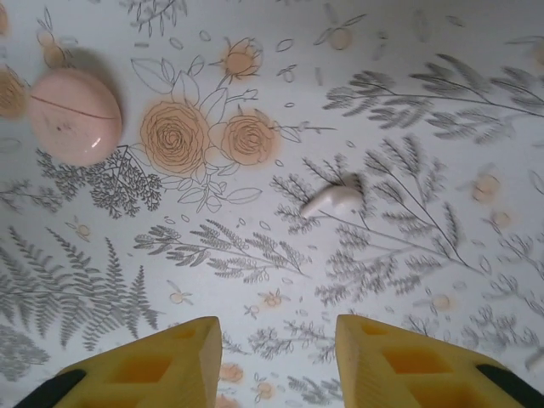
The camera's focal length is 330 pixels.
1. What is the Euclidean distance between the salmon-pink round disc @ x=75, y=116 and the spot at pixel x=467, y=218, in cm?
about 20.4 cm
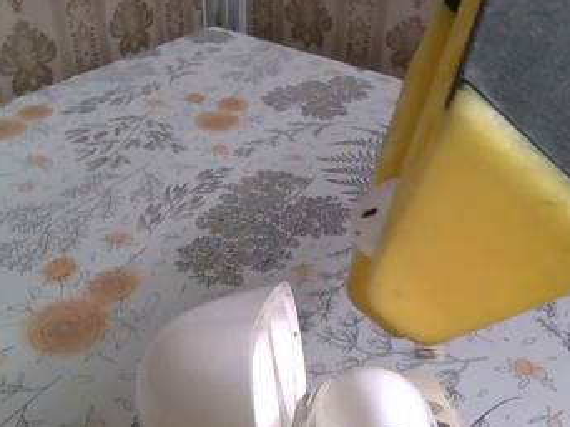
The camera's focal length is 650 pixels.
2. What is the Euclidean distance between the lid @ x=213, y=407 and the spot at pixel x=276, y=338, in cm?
about 1.4 cm
